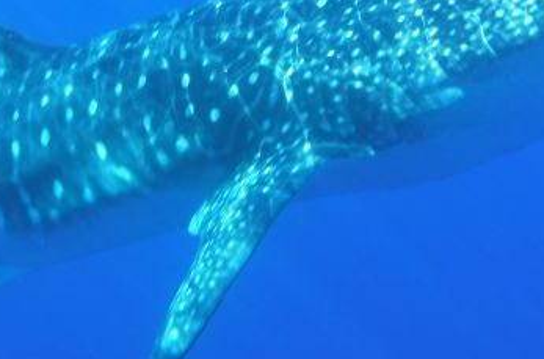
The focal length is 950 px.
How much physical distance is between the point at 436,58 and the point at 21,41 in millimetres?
4501

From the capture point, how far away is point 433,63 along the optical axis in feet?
25.2

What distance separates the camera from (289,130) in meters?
8.07

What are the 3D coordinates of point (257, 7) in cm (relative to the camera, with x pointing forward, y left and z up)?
(895, 13, 164)

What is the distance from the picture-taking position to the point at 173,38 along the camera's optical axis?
8.98m

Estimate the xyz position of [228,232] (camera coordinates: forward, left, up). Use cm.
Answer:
(723, 33, -40)

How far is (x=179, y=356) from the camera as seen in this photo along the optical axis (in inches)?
253

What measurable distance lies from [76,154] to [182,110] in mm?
1200

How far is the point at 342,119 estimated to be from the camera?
7979mm

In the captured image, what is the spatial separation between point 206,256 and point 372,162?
1.91m

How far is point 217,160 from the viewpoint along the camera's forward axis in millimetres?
8447

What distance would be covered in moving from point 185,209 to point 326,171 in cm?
160

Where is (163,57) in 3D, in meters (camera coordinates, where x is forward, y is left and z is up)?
(8.84, 1.02, 1.15)

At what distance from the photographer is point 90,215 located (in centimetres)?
918

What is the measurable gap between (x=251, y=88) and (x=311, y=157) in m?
0.91

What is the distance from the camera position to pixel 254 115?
8221mm

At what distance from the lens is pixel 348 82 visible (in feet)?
26.2

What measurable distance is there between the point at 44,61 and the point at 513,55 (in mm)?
4746
